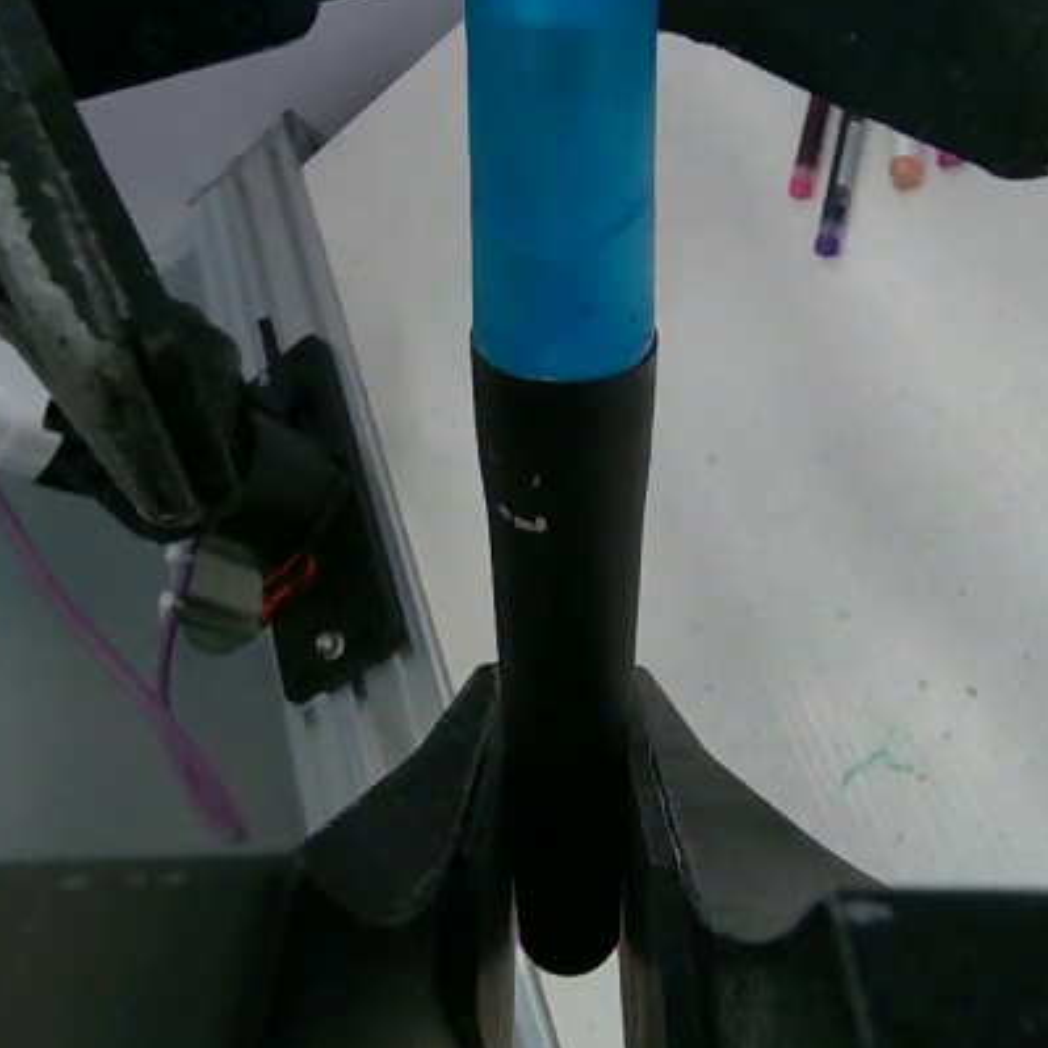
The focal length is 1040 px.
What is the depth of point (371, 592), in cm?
47.5
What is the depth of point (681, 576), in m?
0.403
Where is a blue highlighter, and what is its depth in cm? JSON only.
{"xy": [560, 11], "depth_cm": 6.9}
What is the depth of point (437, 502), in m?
0.490
